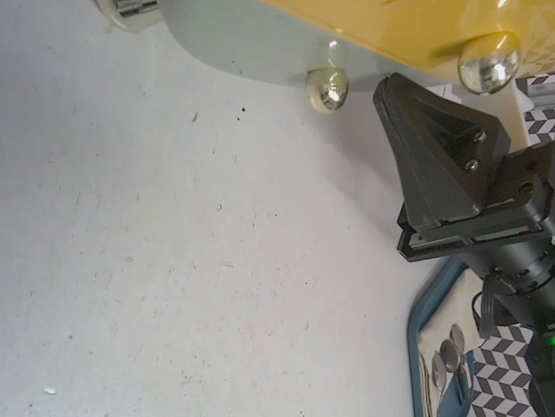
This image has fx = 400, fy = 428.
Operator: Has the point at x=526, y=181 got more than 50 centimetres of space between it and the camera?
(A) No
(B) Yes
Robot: A
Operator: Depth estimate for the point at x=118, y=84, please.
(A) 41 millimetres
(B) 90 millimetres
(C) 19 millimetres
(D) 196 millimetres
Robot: D
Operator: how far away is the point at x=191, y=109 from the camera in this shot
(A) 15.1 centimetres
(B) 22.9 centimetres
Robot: B
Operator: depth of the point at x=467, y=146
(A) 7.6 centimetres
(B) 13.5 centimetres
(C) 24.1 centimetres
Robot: C
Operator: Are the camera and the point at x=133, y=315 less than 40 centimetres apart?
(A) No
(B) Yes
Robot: B
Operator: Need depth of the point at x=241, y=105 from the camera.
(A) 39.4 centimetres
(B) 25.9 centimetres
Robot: B
